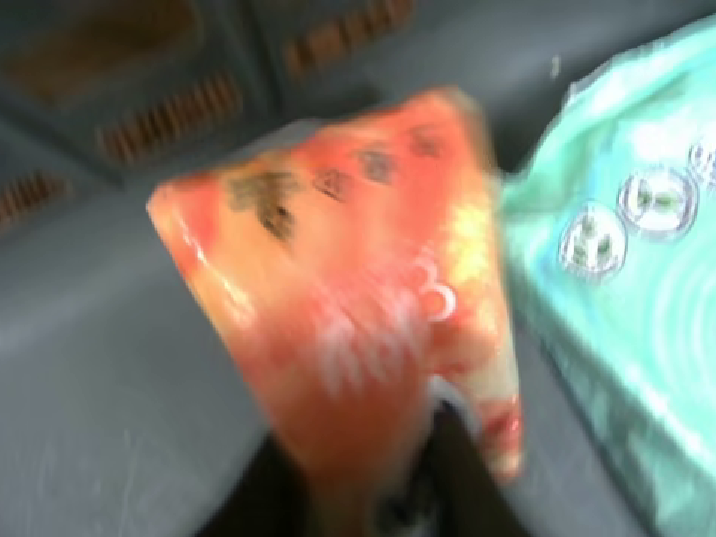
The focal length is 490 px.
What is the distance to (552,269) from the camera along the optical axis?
3.59 inches

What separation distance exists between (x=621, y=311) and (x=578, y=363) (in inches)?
0.51

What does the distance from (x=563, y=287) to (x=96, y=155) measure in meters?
0.089

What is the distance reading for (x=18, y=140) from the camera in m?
0.073

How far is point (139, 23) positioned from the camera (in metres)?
0.065

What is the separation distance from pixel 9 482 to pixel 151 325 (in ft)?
0.163

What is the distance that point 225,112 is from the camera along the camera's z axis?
0.307 feet

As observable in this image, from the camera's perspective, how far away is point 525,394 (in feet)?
0.349

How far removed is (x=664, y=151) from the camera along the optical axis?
9.2 centimetres

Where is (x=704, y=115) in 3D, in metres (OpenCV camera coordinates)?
(0.065, -0.029, 0.093)

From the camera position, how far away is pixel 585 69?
0.339 feet

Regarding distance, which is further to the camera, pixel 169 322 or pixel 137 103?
pixel 169 322

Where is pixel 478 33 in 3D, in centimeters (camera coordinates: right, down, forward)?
(2.5, -4.9, 10.1)

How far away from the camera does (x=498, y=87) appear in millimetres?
104

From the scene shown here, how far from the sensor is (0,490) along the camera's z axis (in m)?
0.108

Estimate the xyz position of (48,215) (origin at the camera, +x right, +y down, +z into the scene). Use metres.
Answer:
(-0.063, -0.011, 0.095)

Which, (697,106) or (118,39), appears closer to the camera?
(118,39)

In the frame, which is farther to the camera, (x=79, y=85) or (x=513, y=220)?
(x=513, y=220)

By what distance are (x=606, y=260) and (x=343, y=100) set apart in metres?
0.061

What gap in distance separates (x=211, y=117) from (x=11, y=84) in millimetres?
35

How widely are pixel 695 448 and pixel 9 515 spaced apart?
145 millimetres
